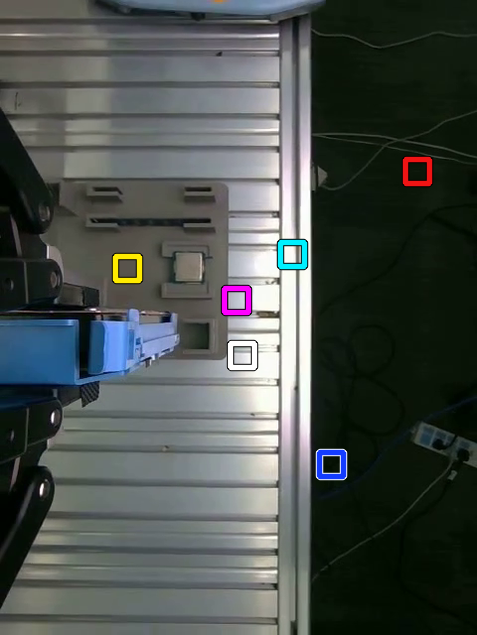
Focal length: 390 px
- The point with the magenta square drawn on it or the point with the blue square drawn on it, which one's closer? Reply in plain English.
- Out of the point with the blue square drawn on it and the point with the magenta square drawn on it, closest to the camera is the point with the magenta square drawn on it.
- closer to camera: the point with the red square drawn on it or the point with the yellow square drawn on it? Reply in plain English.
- Looking at the point with the red square drawn on it and the point with the yellow square drawn on it, what sits nearer the lens is the point with the yellow square drawn on it.
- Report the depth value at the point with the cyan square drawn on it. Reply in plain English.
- The camera sees the point with the cyan square drawn on it at a depth of 47.0 cm.
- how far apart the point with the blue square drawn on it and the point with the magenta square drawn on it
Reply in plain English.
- The distance separating the point with the blue square drawn on it and the point with the magenta square drawn on it is roughly 100.5 cm.
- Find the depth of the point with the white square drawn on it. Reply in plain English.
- The distance between the camera and the point with the white square drawn on it comes out to 46.5 cm.
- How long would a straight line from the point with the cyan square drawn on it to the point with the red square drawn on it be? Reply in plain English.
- The point with the red square drawn on it lies at a distance from the point with the cyan square drawn on it of about 109.7 cm.
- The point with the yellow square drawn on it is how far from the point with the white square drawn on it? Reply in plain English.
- The point with the yellow square drawn on it lies at a distance from the point with the white square drawn on it of about 16.9 cm.
